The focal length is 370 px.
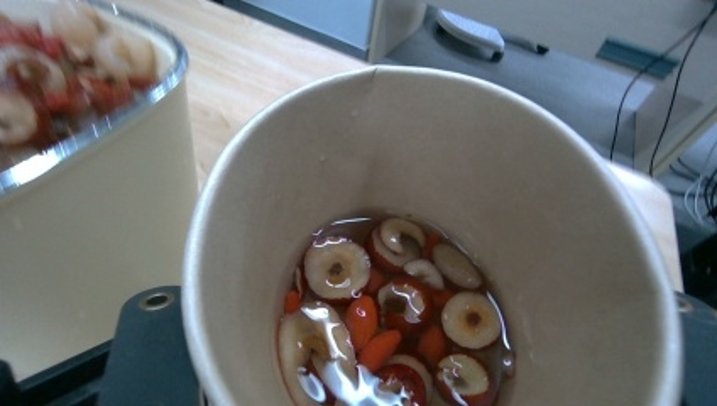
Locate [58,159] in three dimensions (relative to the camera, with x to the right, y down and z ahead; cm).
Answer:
(-9.1, -1.3, 11.1)

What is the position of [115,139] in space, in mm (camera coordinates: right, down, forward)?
(-84, -22, 126)

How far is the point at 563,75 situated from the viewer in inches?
70.94

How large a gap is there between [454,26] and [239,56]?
167.5 cm

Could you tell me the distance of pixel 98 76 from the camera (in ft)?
0.537

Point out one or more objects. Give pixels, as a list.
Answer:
- paper cup [548, 210]

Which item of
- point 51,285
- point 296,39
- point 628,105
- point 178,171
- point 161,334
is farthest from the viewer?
point 628,105

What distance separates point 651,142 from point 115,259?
5.558 ft

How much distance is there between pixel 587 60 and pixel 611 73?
0.893 m

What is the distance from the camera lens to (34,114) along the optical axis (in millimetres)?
117

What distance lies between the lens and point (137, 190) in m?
0.149

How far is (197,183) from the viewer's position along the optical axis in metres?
0.197

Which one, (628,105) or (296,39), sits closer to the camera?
(296,39)

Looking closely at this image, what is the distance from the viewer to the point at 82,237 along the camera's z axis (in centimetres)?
13.5

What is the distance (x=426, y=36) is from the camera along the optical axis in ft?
6.161

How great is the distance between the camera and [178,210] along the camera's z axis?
0.182 meters

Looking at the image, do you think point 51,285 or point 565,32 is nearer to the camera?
point 51,285

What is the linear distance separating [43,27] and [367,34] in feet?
4.851
